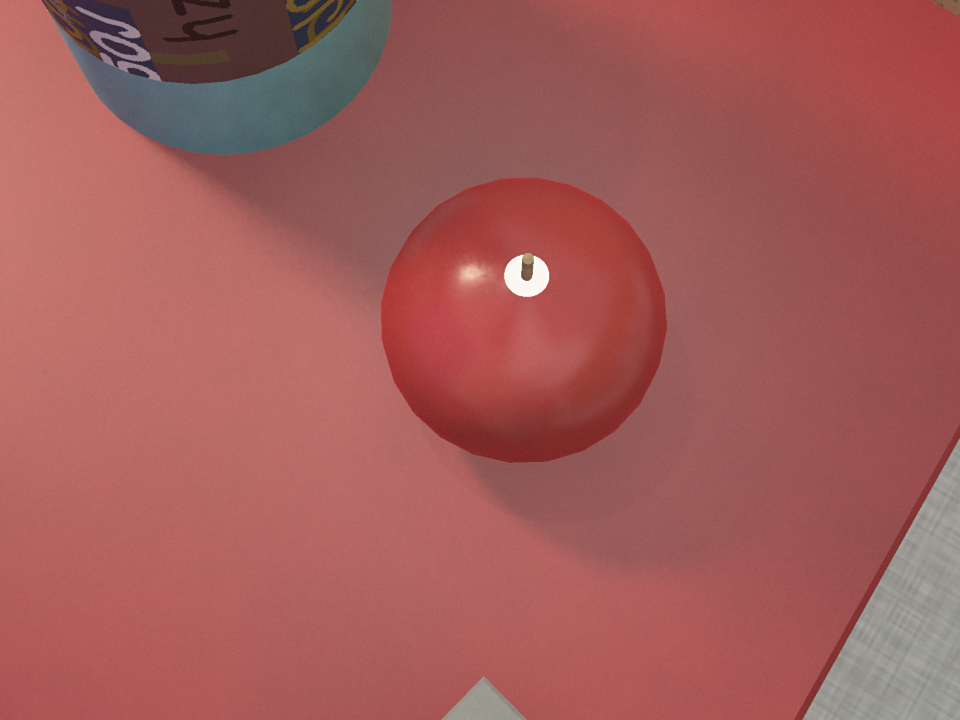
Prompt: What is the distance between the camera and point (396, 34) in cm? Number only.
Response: 39.0

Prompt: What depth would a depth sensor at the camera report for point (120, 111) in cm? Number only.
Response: 37.5

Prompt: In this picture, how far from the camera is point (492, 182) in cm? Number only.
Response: 32.8

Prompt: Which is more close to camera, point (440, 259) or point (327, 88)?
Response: point (440, 259)

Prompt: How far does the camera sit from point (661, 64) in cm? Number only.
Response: 38.7

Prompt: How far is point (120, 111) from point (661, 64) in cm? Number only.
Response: 14.5

